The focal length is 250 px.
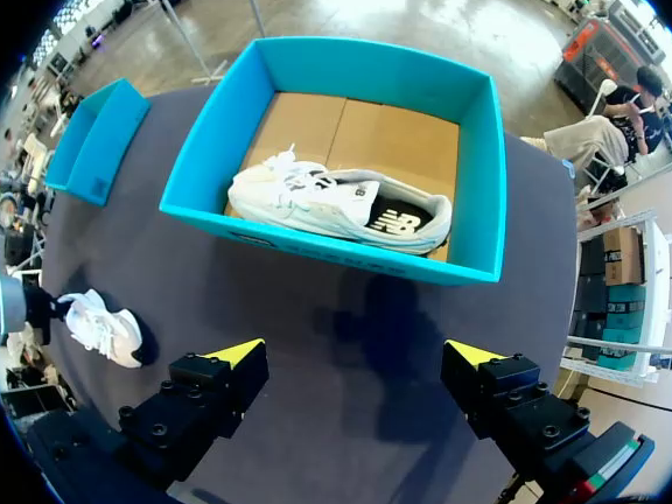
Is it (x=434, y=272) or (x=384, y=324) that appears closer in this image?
(x=434, y=272)

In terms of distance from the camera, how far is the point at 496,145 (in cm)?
22.5

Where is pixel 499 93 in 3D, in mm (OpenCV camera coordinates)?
(1222, -1234, 1277)

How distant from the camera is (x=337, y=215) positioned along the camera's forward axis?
241mm

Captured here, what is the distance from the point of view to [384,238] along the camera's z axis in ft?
0.82

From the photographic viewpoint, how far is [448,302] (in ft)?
1.08

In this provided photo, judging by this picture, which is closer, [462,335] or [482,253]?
[482,253]

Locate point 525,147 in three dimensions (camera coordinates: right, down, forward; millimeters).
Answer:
(386, -221, 362)

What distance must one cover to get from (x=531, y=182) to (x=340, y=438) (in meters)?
0.57

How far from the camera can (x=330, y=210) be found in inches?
9.59

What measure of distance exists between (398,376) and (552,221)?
40.9cm

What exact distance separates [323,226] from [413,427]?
33.4cm

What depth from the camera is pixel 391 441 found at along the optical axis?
300 mm

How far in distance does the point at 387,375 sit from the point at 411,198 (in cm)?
24.6

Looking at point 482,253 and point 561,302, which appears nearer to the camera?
point 482,253

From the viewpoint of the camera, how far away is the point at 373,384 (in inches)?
12.54

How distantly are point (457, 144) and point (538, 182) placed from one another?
194 mm

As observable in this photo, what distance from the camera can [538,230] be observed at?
336mm

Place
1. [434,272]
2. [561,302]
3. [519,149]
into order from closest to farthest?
[434,272], [561,302], [519,149]

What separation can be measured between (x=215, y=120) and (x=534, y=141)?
1.56 m

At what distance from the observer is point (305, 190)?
26.4 centimetres

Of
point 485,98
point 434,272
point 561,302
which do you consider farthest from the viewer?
point 561,302

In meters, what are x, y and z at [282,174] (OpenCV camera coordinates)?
(-0.064, -0.092, 0.280)
